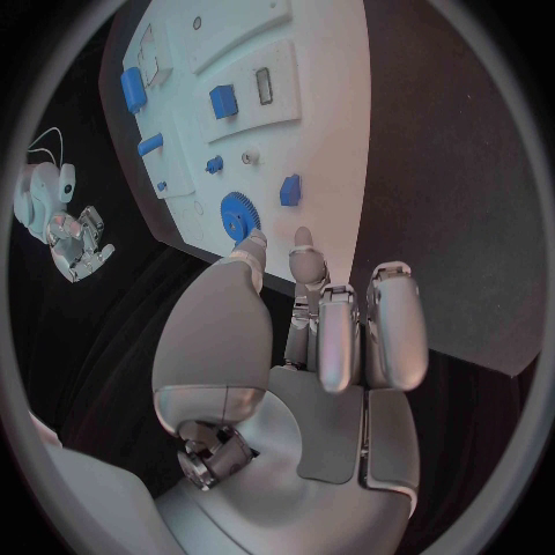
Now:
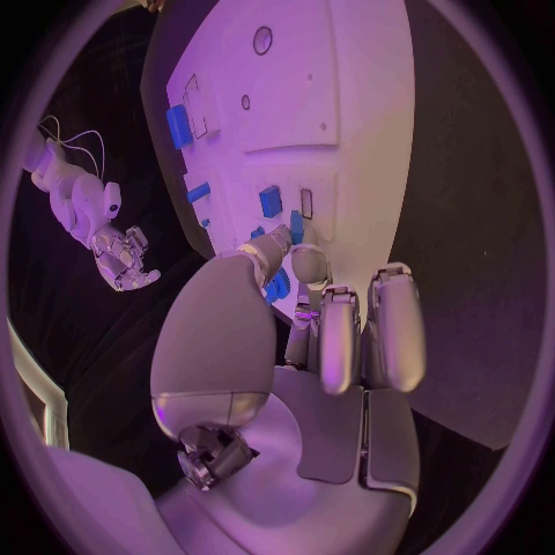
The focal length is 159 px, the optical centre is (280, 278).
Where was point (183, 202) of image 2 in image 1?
[141, 186]
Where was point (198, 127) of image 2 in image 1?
[150, 73]
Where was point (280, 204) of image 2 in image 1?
[235, 104]
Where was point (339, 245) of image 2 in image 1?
[307, 127]
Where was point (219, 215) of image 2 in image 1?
[174, 167]
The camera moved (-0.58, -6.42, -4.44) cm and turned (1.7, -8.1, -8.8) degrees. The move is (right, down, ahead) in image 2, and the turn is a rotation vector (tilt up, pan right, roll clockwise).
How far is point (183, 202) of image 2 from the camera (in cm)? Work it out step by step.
Same point in image 1: (141, 186)
Lens distortion: too large to triangulate
Estimated depth ≈ 40.8 cm
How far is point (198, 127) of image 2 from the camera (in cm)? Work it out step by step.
Same point in image 1: (150, 73)
Lens distortion: too large to triangulate
Estimated depth ≈ 15.5 cm
